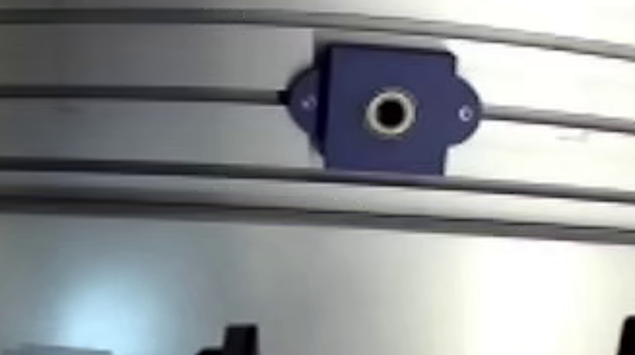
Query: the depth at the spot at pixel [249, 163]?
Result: 47.8 cm
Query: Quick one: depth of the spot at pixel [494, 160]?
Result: 47.9 cm
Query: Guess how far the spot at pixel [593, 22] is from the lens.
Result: 44.9 cm
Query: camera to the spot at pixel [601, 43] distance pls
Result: 45.8 cm
